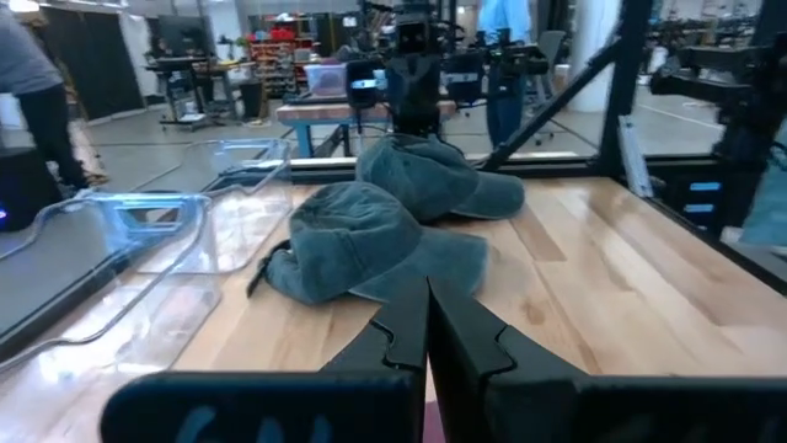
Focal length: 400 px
Question: Tell me which way, left or right, the TCP should go for the green caps at (x=368, y=246).
Answer: left

Question: Range to the green caps at (x=368, y=246)?
Answer: approx. 408 mm

